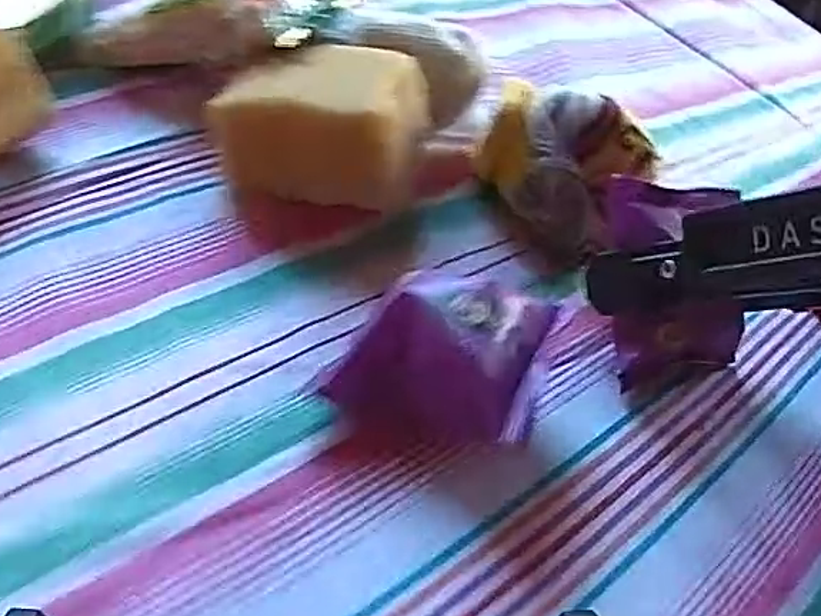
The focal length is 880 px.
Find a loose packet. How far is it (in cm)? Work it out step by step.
Pixel: (446, 353)
Edges: (358, 336), (532, 385)
Size in the image = √((532 − 358)² + (385 − 336)²) = 181 px
Actual size ≈ 4.4 cm
Depth = focal length × actual size ÷ size in the image = 880 × 4.4 ÷ 181 = 21.4 cm
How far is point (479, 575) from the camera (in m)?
0.200
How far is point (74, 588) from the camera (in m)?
0.179
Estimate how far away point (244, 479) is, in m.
0.207
